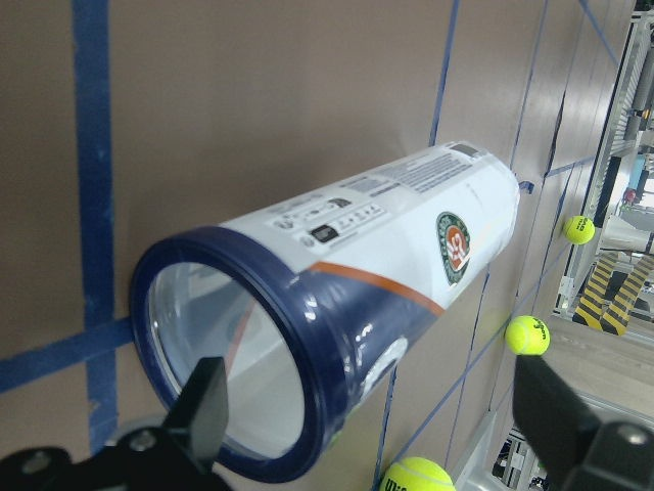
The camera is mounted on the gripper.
How far off is the tennis ball bucket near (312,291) from the fingertips in each gripper direction? A rough figure will do. Answer: 0.02 meters left / 0.03 meters up / 0.03 meters back
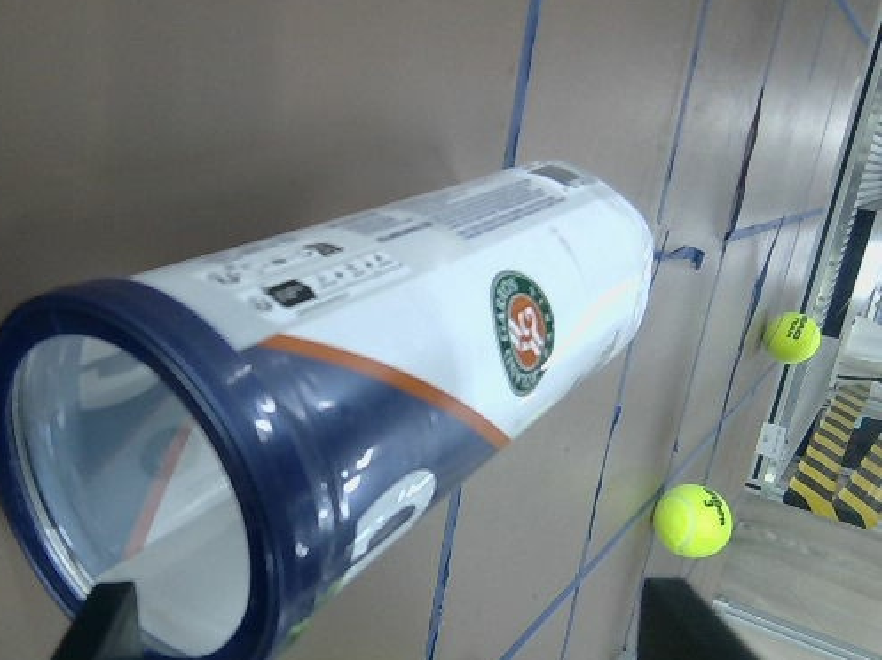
How far off is the tennis ball bucket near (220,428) from the fingertips in each gripper direction? A rough figure will do. Answer: 0.03 meters left / 0.04 meters up / 0.03 meters back
